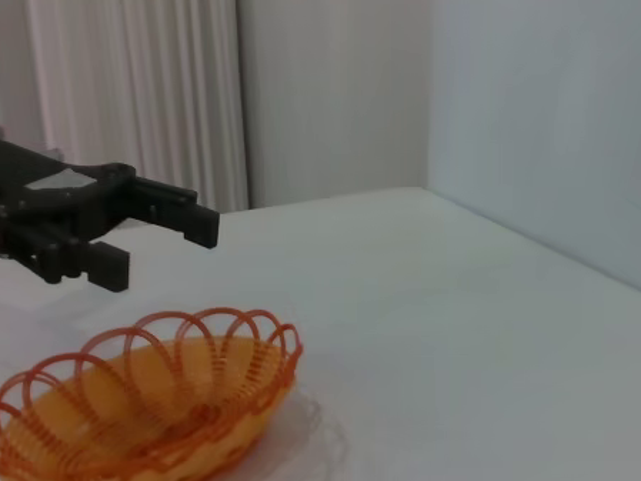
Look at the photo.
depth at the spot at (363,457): 0.431 metres.
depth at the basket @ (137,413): 0.463 metres.
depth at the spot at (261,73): 1.771 metres.
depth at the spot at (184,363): 0.479 metres.
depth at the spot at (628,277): 0.624 metres.
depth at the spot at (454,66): 0.801 metres.
